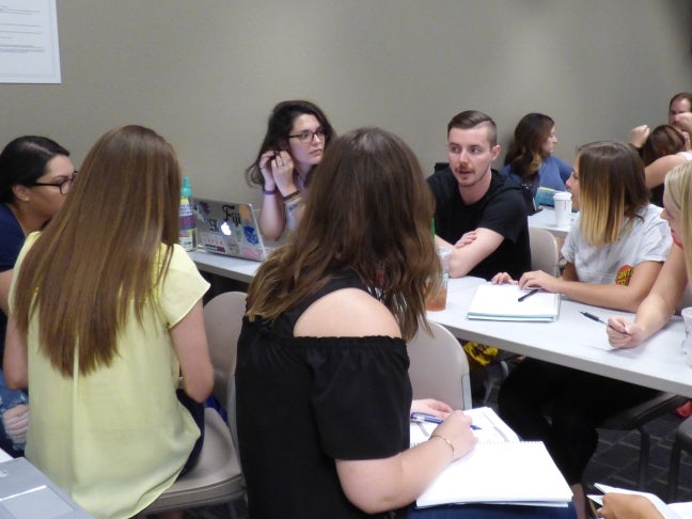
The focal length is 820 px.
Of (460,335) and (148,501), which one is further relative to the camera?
(460,335)

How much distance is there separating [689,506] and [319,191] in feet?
2.73

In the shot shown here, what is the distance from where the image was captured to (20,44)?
3173 mm

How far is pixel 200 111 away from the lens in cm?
371

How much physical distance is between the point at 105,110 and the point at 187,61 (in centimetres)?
44

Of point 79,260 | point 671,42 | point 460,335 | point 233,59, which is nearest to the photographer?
point 79,260

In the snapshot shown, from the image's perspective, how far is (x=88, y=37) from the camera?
11.0 feet

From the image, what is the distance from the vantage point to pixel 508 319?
2.26 metres

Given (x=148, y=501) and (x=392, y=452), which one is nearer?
(x=392, y=452)

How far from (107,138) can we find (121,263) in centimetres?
28

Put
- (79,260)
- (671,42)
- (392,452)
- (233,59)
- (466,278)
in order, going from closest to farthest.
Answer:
1. (392,452)
2. (79,260)
3. (466,278)
4. (233,59)
5. (671,42)

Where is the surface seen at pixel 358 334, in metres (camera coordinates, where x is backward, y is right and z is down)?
(-1.28, 0.02, 0.12)

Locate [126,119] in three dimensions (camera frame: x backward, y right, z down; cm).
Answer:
(-349, -90, -58)

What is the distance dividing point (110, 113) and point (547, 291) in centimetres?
197

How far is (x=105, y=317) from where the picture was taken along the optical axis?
1.77m

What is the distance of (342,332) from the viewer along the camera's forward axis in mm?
1287

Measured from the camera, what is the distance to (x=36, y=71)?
3.22m

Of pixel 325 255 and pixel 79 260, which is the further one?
pixel 79 260

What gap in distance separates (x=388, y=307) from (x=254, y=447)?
1.07ft

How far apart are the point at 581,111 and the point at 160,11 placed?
10.6ft

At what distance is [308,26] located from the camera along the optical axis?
4.01 metres

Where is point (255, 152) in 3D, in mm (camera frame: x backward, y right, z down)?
(-3934, -420, -510)

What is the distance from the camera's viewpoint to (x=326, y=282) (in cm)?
135
